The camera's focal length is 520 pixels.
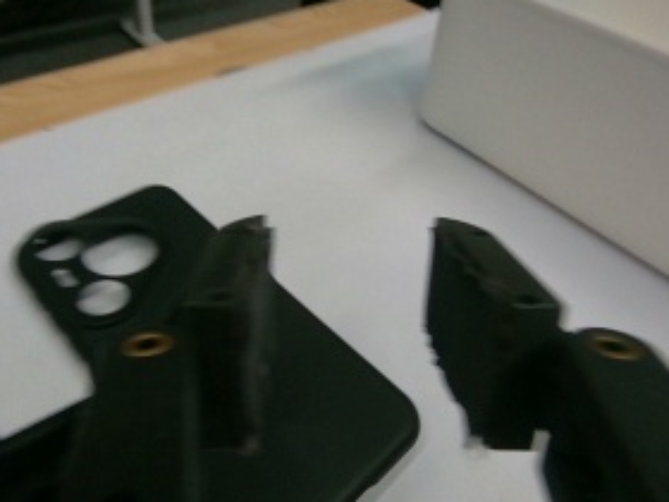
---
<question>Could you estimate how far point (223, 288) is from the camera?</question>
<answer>8.0cm</answer>
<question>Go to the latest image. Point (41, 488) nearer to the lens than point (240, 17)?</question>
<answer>Yes</answer>
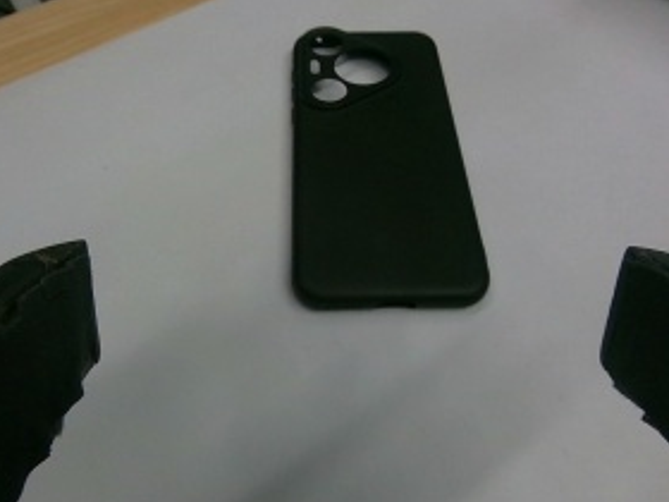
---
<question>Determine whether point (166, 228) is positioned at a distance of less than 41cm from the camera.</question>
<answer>Yes</answer>
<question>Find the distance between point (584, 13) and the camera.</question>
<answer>30.6cm</answer>
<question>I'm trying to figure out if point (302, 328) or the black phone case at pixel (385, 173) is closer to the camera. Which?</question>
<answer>Point (302, 328)</answer>
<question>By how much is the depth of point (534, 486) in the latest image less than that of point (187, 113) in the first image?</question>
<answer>13.0cm</answer>
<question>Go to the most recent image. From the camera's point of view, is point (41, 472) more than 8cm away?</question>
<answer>Yes</answer>
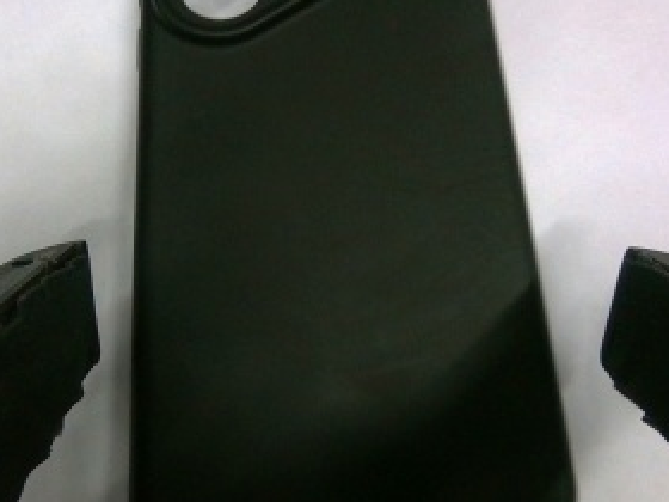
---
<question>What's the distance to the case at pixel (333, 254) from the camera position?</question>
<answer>9.0cm</answer>
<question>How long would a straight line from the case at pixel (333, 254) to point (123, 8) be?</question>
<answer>7.8cm</answer>
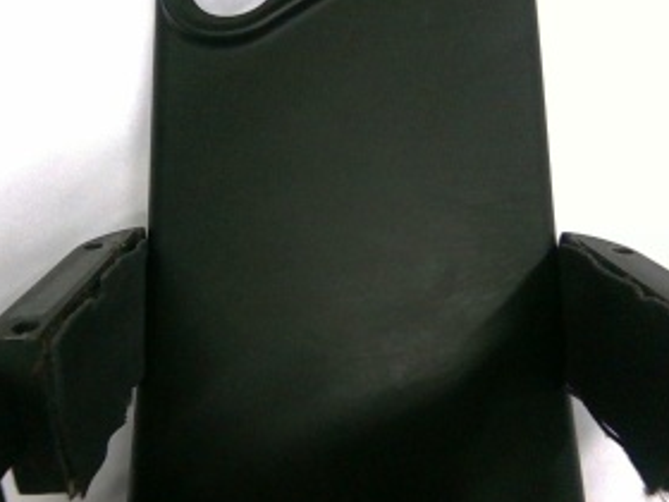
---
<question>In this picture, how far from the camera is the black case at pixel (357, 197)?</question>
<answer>9.8cm</answer>
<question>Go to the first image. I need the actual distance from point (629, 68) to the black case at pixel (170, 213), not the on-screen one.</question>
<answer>20.7cm</answer>
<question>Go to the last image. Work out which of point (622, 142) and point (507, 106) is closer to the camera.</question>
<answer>Point (507, 106)</answer>
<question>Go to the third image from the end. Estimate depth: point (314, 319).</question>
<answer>19.8cm</answer>
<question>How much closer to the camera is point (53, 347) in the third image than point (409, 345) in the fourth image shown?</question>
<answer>2.2cm</answer>
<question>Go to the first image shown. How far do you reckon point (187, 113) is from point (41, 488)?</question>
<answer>26.9cm</answer>
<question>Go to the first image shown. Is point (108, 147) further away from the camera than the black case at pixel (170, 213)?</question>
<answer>Yes</answer>
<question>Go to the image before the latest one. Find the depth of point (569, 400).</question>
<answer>10.4cm</answer>
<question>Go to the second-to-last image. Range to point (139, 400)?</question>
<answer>8.2cm</answer>
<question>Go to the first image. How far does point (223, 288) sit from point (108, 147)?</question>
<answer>22.2cm</answer>
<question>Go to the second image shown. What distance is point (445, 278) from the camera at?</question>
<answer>20.0cm</answer>
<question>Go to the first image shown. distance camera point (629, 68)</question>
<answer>22.6cm</answer>
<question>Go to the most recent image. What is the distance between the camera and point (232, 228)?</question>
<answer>9.7cm</answer>
